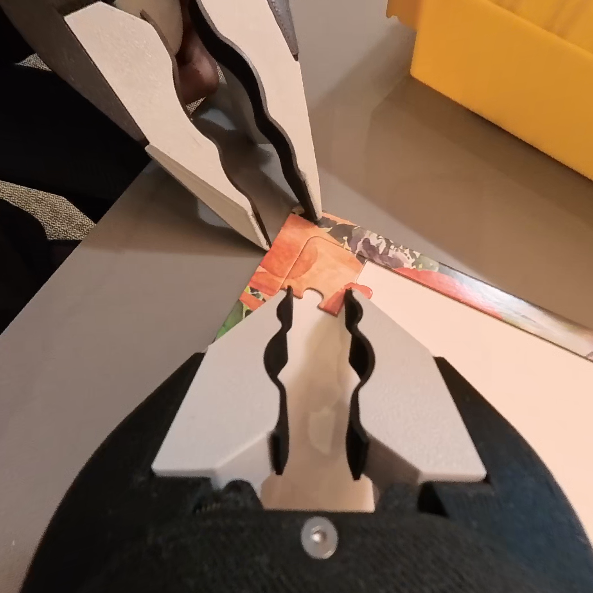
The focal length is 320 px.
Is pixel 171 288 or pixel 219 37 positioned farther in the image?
pixel 171 288

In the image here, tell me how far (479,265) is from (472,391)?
10.1 centimetres

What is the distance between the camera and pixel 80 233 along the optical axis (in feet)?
3.481

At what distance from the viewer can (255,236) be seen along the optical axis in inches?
6.18

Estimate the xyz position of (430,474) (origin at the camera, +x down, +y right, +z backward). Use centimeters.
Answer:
(3.6, 2.7, -5.8)

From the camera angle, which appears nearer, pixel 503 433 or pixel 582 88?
pixel 503 433

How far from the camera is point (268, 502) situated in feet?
0.421

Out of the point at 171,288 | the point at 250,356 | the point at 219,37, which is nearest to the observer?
the point at 250,356

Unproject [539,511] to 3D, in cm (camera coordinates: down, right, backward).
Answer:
(3.9, 4.4, -5.1)

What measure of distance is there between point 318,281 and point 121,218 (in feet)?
0.370

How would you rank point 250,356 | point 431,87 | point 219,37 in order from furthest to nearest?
1. point 431,87
2. point 219,37
3. point 250,356

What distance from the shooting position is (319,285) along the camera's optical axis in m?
0.159

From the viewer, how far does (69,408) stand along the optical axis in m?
0.149

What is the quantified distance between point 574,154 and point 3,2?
241 millimetres

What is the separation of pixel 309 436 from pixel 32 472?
12.2cm

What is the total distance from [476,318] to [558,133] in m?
0.106

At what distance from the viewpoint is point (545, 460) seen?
0.123 metres

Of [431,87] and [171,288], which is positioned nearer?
[171,288]

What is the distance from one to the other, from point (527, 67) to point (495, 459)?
0.179 meters

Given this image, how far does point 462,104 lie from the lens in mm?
187

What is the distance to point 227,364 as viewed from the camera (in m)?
0.090

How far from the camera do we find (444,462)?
60mm

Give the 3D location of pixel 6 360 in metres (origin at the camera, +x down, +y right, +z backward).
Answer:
(0.032, -0.137, -0.159)
